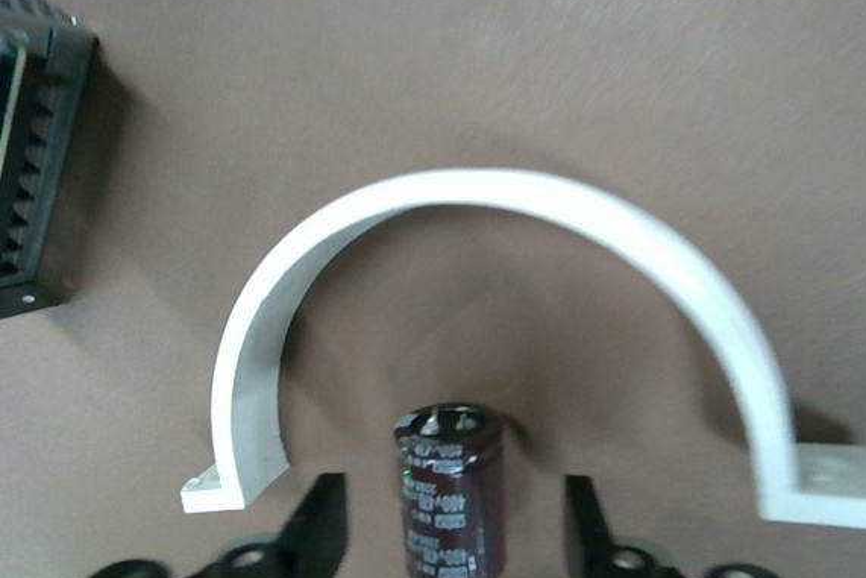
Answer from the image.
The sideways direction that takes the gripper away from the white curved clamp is left.
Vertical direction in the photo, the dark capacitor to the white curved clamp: up.
